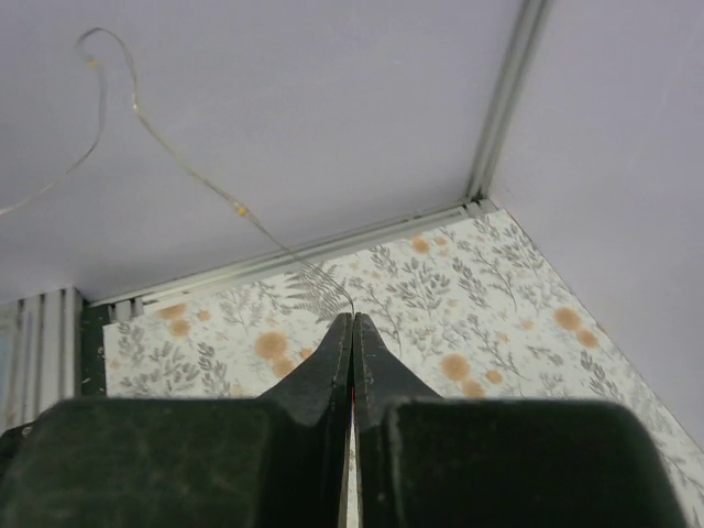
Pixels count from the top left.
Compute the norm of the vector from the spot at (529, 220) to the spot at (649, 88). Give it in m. Roughly 0.294 metres
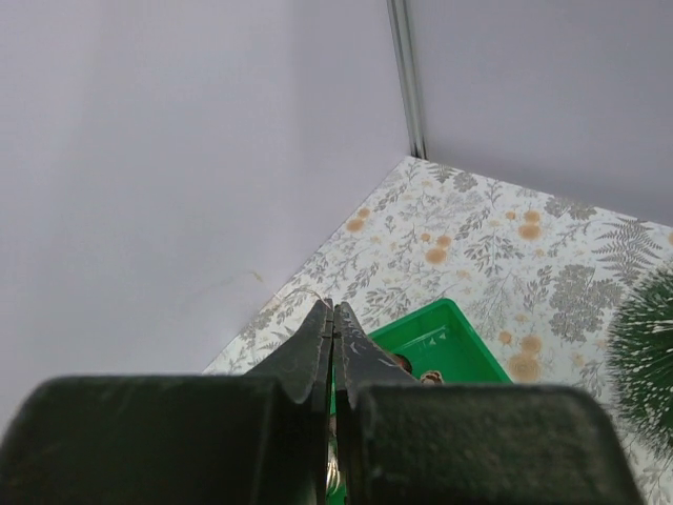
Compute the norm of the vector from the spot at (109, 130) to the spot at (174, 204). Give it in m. Roughly 0.134 metres
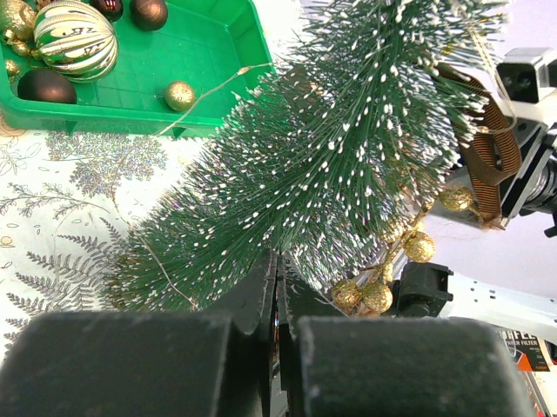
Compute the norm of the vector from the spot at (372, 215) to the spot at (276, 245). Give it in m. Roughly 0.050 metres
